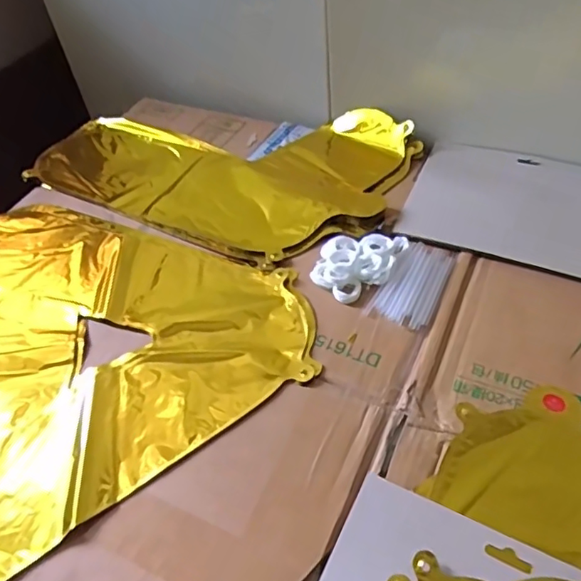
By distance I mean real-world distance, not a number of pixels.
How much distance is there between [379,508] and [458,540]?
0.051m

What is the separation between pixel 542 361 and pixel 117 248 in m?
0.397

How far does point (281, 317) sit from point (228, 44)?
90.0cm

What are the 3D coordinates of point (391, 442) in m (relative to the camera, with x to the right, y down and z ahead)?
(0.072, 0.108, 0.395)

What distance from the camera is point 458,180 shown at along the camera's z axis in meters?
0.590

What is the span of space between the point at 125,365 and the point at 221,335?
81mm

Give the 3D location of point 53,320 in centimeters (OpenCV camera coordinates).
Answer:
(-20.8, 2.6, 48.7)

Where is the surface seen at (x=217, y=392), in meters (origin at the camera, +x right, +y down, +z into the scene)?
(-0.056, 0.079, 0.430)

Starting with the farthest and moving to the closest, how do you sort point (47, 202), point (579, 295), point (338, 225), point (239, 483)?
point (47, 202) > point (338, 225) > point (579, 295) > point (239, 483)

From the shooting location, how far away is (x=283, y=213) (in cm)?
55.9

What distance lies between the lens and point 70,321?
48.9cm

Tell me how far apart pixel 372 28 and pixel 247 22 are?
24.73 inches

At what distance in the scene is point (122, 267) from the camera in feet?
1.736

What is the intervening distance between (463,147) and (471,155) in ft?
0.053

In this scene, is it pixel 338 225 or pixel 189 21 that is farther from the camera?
pixel 189 21

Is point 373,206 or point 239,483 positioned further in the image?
point 373,206

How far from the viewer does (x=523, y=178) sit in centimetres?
57.9

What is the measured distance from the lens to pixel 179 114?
759 millimetres

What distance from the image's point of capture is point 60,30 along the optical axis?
0.917 metres

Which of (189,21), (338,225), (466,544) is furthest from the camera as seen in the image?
(189,21)

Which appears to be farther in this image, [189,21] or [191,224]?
[189,21]

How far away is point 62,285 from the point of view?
0.525 m

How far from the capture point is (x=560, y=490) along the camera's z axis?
0.359 m
